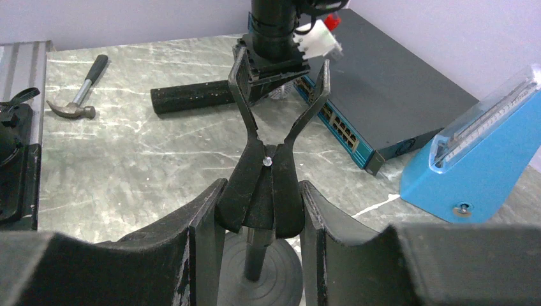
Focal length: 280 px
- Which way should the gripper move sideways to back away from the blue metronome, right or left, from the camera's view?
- Left
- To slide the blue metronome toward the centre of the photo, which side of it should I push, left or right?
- Right
